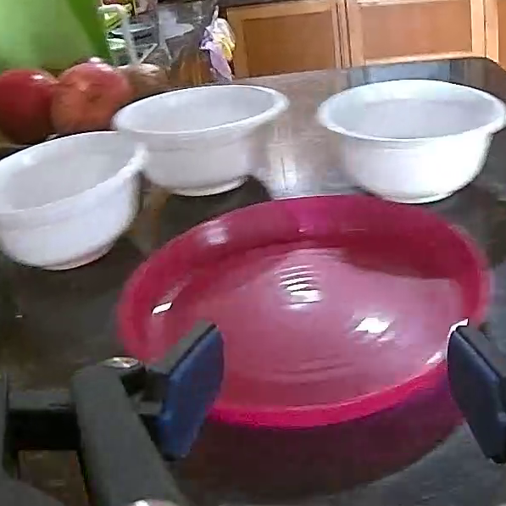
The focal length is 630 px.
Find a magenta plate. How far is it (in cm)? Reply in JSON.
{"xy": [334, 300], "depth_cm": 32.8}
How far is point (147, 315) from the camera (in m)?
0.313
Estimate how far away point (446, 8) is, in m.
2.573
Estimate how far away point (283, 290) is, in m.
0.340
